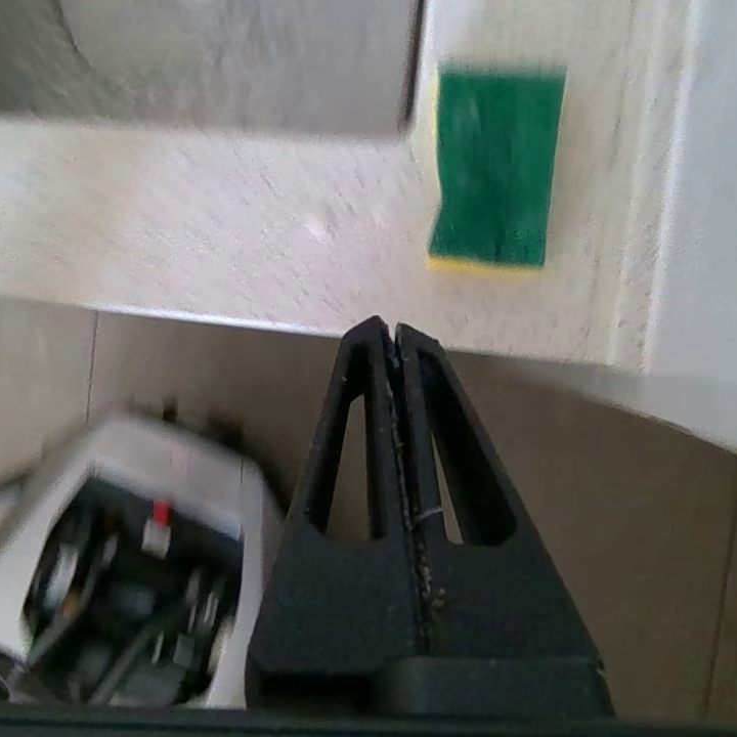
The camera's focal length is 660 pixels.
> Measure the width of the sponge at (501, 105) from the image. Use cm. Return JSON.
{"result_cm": 5.8}
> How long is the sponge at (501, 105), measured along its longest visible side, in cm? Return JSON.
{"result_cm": 9.8}
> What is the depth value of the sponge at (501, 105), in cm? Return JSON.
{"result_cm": 33.0}
